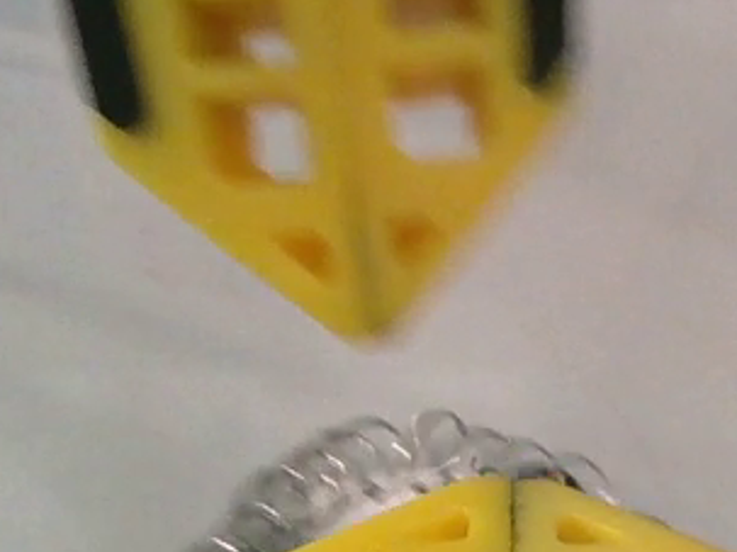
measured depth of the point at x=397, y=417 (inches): 11.3
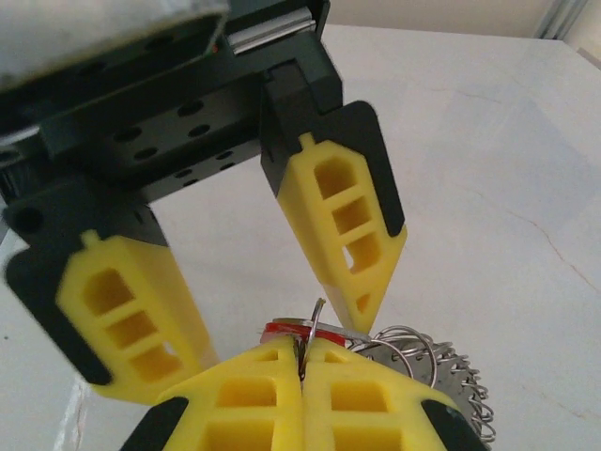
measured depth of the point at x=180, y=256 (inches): 10.2
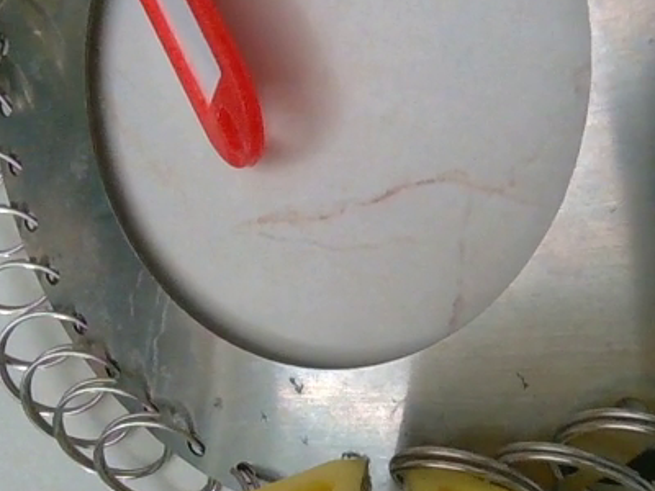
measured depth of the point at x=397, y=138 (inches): 3.7
